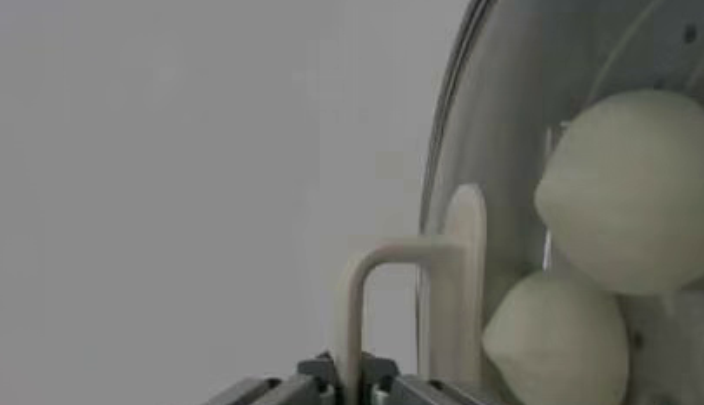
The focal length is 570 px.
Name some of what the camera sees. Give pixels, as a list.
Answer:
- clear glass lid (461, 127)

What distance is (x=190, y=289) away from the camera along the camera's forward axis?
0.488 metres

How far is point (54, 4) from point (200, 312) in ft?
0.947

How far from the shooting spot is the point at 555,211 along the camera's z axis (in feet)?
0.696

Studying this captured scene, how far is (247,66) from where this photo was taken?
19.65 inches

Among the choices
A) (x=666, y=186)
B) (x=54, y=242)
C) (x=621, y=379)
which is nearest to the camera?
(x=666, y=186)

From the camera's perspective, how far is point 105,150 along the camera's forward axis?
0.476 m

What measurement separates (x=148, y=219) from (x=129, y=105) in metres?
0.099

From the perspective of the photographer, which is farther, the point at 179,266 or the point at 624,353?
the point at 179,266

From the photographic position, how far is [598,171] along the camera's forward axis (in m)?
0.192

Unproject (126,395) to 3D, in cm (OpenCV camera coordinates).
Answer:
(-19.5, 16.7, 47.7)

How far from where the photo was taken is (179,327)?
1.596ft

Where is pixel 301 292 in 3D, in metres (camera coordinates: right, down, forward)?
(-0.045, 0.080, 0.503)

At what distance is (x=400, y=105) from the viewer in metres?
0.516

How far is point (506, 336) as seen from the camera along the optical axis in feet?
0.867

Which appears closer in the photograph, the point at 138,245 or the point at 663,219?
the point at 663,219

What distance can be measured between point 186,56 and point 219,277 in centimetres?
19.3

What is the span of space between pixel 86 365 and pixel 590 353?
408 mm
